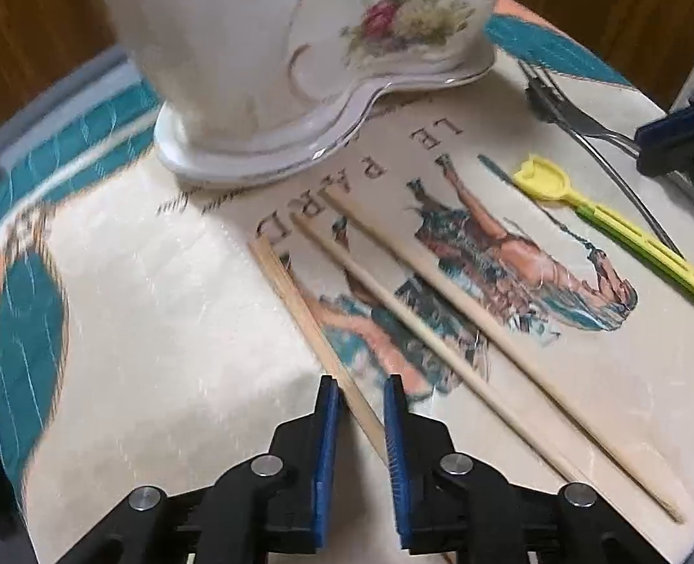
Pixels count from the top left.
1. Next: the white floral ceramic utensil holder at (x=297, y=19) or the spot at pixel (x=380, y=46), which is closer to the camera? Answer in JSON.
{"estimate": "white floral ceramic utensil holder at (x=297, y=19)"}
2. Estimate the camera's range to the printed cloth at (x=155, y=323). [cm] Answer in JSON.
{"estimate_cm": 14.0}
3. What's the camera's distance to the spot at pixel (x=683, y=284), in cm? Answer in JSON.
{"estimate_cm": 13.4}
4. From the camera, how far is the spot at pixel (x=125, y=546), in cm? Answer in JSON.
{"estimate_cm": 5.1}
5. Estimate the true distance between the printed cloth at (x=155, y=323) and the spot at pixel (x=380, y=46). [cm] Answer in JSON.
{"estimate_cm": 14.1}
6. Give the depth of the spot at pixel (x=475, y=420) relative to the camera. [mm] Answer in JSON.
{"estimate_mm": 120}
